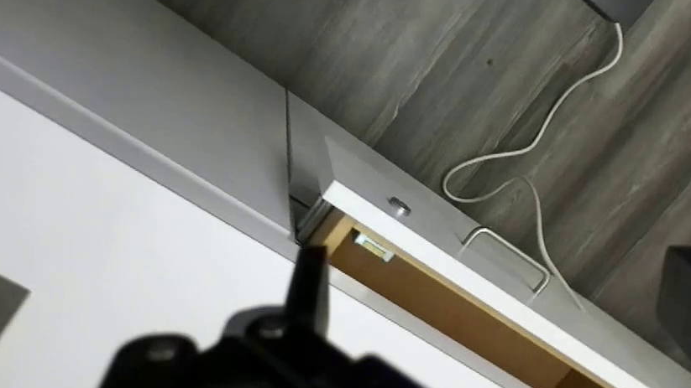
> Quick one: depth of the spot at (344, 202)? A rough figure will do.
Approximately 21 inches.
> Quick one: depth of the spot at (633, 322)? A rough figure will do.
Approximately 62 inches.
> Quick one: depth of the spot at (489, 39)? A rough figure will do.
Approximately 51 inches.
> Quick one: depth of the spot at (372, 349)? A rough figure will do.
Approximately 20 inches.
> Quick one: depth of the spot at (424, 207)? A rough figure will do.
Approximately 29 inches.
